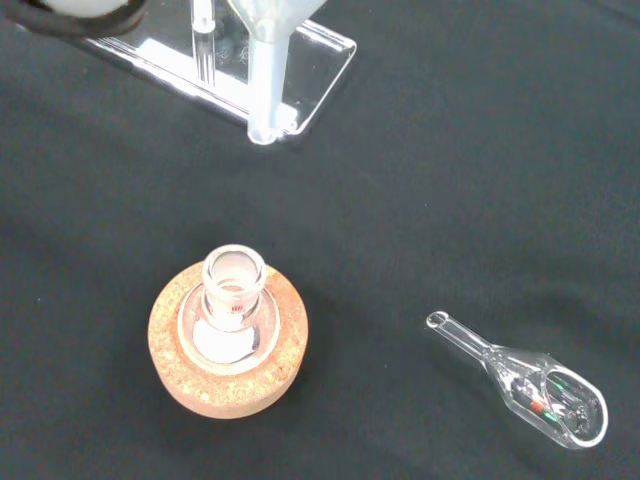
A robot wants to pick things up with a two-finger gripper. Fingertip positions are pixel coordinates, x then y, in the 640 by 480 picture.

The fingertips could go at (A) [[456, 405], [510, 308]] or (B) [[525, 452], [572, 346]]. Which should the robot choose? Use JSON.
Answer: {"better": "B", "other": "slips"}

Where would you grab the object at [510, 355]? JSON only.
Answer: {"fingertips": [[522, 436], [560, 349]]}

